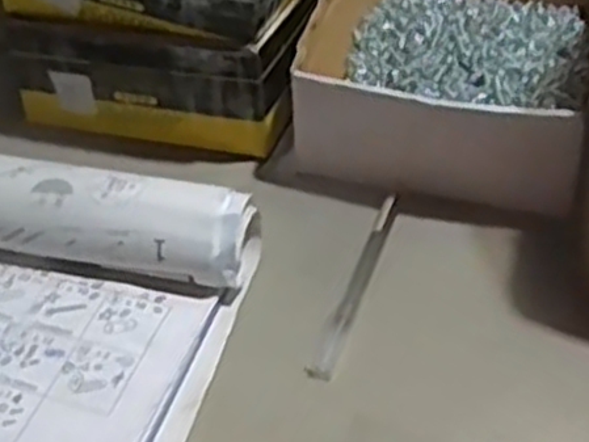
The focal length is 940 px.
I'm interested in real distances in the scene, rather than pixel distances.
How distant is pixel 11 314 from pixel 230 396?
121mm

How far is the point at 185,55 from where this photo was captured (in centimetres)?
54.1

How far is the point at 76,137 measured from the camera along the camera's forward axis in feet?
2.01

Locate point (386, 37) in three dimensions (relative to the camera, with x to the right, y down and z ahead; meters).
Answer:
(0.063, -0.127, 0.649)

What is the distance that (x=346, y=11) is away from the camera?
0.64m

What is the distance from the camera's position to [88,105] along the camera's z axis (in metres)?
0.59

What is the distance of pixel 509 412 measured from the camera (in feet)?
1.40

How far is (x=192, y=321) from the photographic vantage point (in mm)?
453

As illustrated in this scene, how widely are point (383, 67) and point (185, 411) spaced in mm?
300

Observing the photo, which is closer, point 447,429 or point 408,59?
point 447,429

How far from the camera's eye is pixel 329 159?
0.54m

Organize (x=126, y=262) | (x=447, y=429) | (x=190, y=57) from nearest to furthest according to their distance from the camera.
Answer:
1. (x=447, y=429)
2. (x=126, y=262)
3. (x=190, y=57)

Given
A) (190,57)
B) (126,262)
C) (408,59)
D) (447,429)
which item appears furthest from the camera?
(408,59)

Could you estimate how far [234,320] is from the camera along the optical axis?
460 mm

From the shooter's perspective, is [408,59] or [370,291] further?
[408,59]

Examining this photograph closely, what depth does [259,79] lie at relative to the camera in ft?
1.78

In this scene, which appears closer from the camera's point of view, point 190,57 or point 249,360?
point 249,360

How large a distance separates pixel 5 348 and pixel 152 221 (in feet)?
0.30

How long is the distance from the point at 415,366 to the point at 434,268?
67 mm

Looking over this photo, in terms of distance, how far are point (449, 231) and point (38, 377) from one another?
0.23 meters

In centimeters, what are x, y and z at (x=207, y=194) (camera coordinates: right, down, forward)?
(-4.3, -1.3, 46.3)

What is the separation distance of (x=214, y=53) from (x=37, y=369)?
20.6 cm

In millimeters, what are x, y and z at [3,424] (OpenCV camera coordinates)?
(-129, 90, 414)
